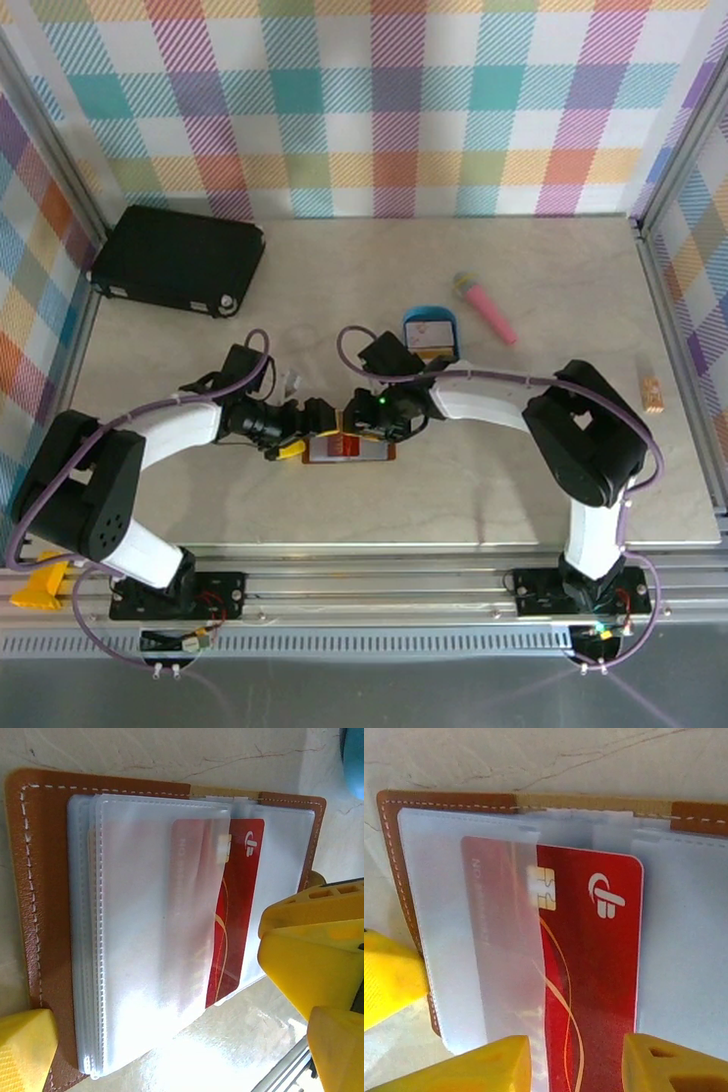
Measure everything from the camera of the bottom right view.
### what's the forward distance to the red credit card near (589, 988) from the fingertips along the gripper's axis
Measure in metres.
0.014 metres

